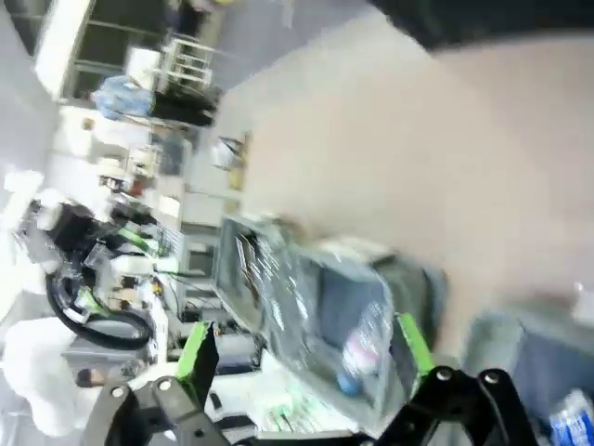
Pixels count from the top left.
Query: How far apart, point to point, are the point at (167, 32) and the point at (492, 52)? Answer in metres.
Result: 6.12 m
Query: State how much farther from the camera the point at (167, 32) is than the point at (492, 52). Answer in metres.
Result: 4.53 m
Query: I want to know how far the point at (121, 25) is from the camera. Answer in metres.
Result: 4.41 m
